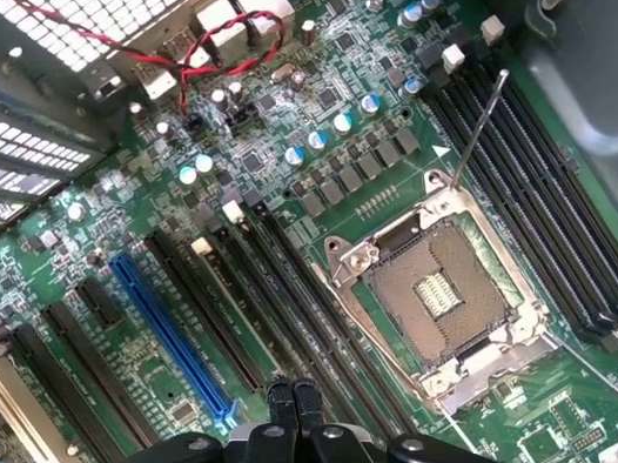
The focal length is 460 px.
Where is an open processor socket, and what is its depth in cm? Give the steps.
Location: (435, 296)
Opposite edges: (388, 224), (489, 380)
Size in pixels = √((489 − 388)² + (380 − 224)²) = 186 px
True size ≈ 8.5 cm
Depth = focal length × true size / size in pixels = 460 × 8.5 / 186 = 21.0 cm
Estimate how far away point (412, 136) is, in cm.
20.9
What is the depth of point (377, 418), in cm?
22.0
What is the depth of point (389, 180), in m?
0.217
